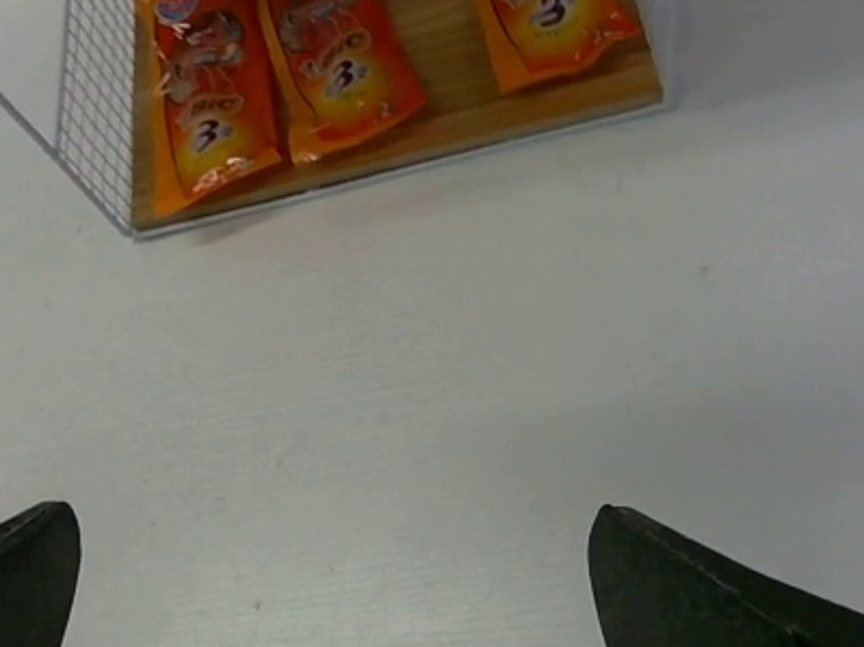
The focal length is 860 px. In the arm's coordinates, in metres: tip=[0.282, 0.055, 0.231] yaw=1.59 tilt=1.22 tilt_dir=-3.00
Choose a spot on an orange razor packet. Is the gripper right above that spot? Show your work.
Orange razor packet: at (345, 74)
Spot straight below the gripper: (498, 622)
Offset right in the image ≈ -0.060 m
Offset up in the image ≈ 0.275 m
Image right, in the arm's axes = (cos(yaw), sin(yaw)) = (cos(1.59), sin(1.59)) = (-0.019, 1.000)
Image up, in the arm's axes = (-sin(yaw), cos(yaw)) = (-1.000, -0.019)
Move = offset right × image right + offset up × image up = -0.060 × (-0.019, 1.000) + 0.275 × (-1.000, -0.019) = (-0.274, -0.065) m
Goal = tip + move = (0.282, 0.055) + (-0.274, -0.065) = (0.008, -0.010) m
Length of the move = √((-0.274)² + (-0.065)²) = 0.282 m
Lined up (within 0.02 m)? 0.282 ≥ 0.02, so no
